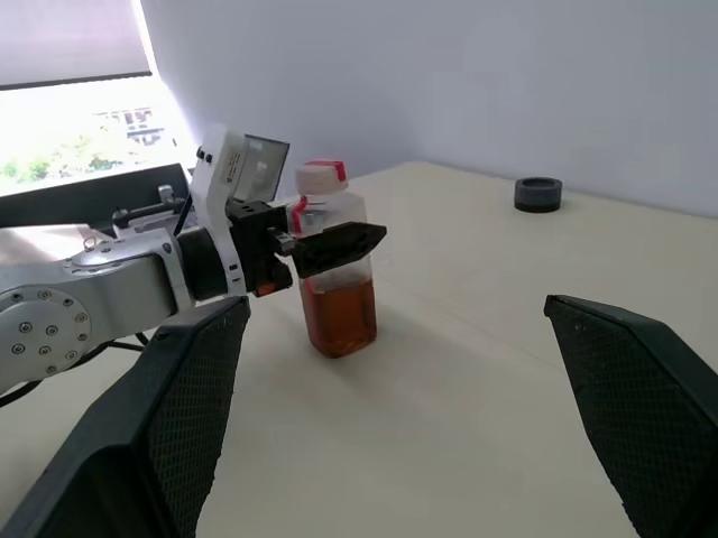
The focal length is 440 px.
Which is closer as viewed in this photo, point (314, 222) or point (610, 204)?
point (314, 222)

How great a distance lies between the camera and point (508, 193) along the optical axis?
68.3 cm

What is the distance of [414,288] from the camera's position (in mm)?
461

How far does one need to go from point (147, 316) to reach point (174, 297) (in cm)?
1.9

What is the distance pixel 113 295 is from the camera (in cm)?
25.3

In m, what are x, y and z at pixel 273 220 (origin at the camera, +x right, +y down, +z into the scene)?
(-0.053, -0.033, 0.301)

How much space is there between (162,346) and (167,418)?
0.014m

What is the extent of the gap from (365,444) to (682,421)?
256 millimetres

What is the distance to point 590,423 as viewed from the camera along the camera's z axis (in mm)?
85

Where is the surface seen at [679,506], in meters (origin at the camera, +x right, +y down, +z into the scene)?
(0.047, 0.034, 0.062)

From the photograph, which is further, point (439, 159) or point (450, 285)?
point (439, 159)

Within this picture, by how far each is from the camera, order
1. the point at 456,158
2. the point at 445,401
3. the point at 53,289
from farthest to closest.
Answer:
the point at 456,158 → the point at 445,401 → the point at 53,289

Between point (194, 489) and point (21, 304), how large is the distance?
214 millimetres

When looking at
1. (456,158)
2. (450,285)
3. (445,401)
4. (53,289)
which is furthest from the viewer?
(456,158)

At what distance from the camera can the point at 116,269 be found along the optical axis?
0.824ft

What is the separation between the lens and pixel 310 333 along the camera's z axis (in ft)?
1.255

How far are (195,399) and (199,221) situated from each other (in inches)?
9.19

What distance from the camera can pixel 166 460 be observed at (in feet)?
0.201

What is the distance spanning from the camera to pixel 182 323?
7.8 centimetres

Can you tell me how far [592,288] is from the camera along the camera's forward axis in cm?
42.2

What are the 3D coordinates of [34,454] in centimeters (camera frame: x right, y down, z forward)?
(-22.7, 13.3, 31.4)

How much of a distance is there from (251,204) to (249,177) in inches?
0.77

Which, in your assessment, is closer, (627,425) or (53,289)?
(627,425)
